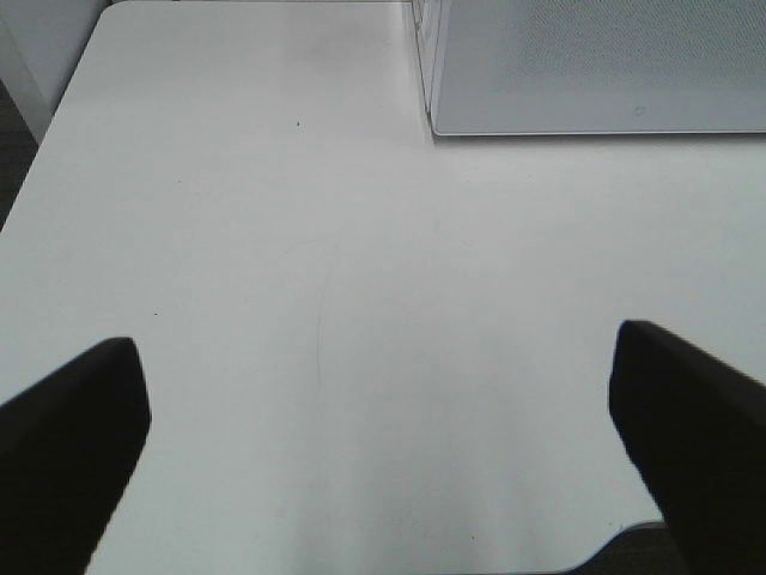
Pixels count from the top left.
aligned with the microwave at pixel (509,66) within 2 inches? No
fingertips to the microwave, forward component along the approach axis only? 15.9 inches
